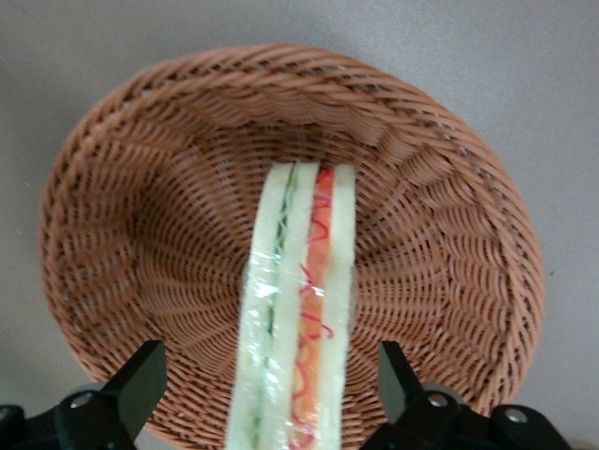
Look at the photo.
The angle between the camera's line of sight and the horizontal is 67°.
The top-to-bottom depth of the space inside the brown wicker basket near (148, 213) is 4.8 centimetres.
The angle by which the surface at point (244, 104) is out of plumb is 31°.
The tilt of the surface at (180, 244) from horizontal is 7°.
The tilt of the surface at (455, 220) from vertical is 27°.
